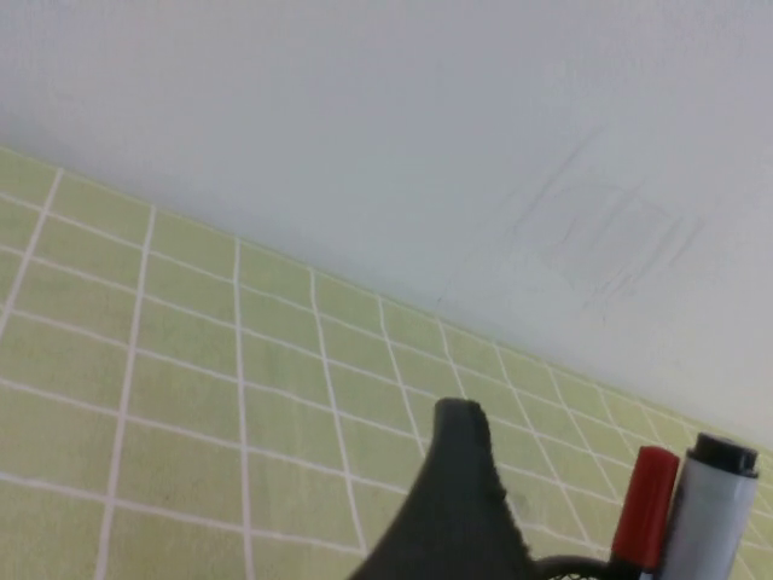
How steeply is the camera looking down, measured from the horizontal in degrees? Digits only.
24
